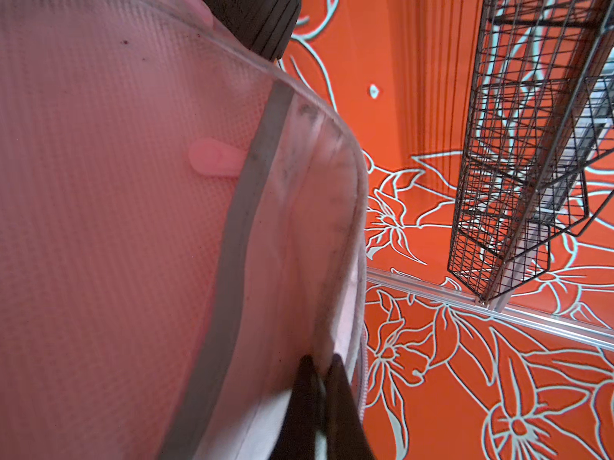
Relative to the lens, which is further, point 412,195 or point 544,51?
point 412,195

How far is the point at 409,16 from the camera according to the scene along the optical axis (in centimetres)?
29.4

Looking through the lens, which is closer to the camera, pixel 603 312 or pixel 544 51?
pixel 544 51

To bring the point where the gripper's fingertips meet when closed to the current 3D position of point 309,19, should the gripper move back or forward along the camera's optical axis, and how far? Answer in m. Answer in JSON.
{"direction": "forward", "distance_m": 0.247}

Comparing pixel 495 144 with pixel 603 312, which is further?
pixel 603 312

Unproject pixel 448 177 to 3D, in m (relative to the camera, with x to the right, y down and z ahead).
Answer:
(0.251, -0.088, 0.443)

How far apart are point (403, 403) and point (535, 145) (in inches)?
24.17

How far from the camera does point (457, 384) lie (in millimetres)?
630

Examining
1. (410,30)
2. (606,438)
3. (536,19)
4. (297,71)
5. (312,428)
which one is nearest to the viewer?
(312,428)

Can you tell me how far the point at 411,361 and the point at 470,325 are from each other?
0.184m

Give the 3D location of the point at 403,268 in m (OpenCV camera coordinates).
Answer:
(0.288, 0.104, 0.752)

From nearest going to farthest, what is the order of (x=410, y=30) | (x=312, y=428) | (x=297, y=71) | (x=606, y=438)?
(x=312, y=428) < (x=410, y=30) < (x=297, y=71) < (x=606, y=438)

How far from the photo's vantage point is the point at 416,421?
2.036 ft

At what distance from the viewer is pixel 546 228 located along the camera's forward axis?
1.248 feet

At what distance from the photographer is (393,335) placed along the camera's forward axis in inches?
29.08

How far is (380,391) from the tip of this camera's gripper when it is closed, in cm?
70.5

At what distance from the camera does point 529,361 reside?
23.71 inches

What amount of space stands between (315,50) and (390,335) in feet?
2.256

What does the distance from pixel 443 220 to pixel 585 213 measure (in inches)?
8.31

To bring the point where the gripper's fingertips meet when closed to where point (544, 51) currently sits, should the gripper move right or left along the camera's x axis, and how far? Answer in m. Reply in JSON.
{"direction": "right", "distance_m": 0.250}

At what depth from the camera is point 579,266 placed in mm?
457

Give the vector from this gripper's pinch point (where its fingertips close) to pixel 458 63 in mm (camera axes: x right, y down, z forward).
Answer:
(186, -244, 213)

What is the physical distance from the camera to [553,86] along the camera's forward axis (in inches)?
10.57

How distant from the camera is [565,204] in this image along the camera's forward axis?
35.0 centimetres

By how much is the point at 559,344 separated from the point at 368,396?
47.8cm

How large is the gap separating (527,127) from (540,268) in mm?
321

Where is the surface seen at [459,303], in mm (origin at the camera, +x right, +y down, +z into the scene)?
(432, 194, 716)
